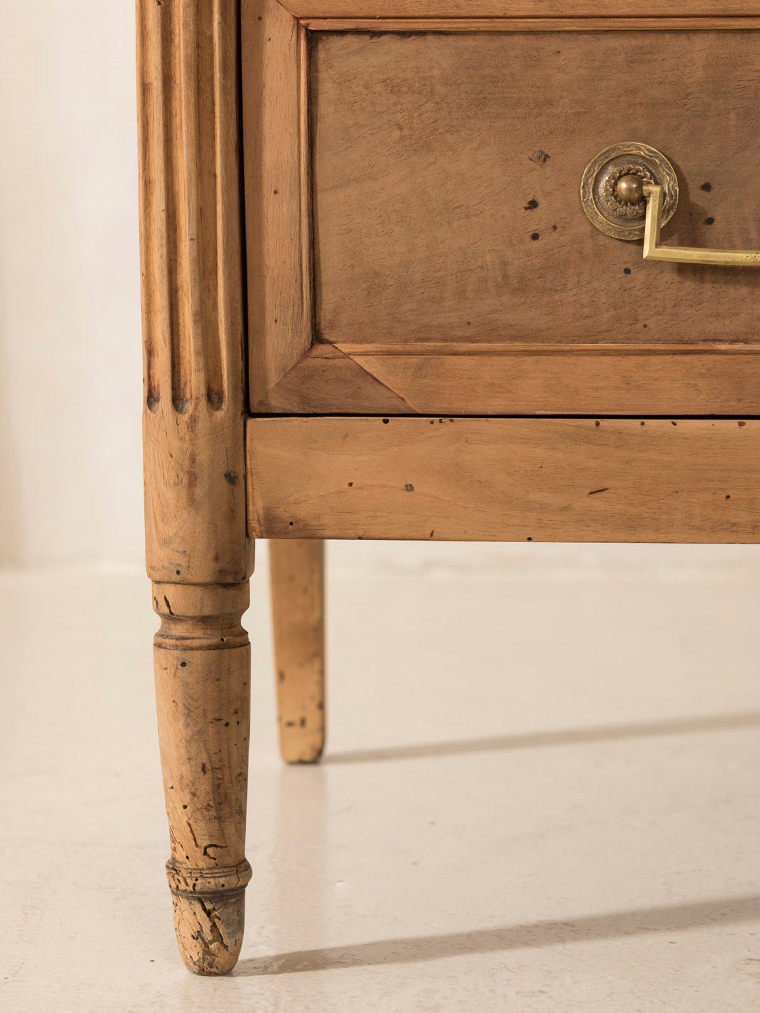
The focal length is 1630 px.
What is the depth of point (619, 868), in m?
0.888
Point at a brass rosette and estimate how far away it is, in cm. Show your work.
Pixel: (608, 181)
Edge pixels: (593, 224), (659, 151)
Size in the image = √((659 − 593)² + (224 − 151)²) = 98 px
True size ≈ 4.2 cm
Depth = focal length × true size / size in the image = 1630 × 4.2 / 98 = 69.9 cm
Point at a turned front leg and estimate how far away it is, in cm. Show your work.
Pixel: (205, 764)
Edge pixels: (199, 588), (211, 974)
Size in the image = √((211 − 199)² + (974 − 588)²) = 386 px
True size ≈ 17.5 cm
Depth = focal length × true size / size in the image = 1630 × 17.5 / 386 = 73.9 cm
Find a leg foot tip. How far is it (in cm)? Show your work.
Pixel: (210, 930)
Edge pixels: (207, 974), (212, 894)
Size in the image = √((212 − 207)² + (974 − 894)²) = 80 px
True size ≈ 3.8 cm
Depth = focal length × true size / size in the image = 1630 × 3.8 / 80 = 77.4 cm
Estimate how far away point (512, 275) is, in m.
0.715
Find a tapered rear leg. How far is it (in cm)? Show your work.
Pixel: (298, 644)
Edge pixels: (296, 539), (302, 762)
Size in the image = √((302 − 296)² + (762 − 539)²) = 223 px
True size ≈ 14.3 cm
Depth = focal length × true size / size in the image = 1630 × 14.3 / 223 = 104.5 cm
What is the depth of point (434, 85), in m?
0.708
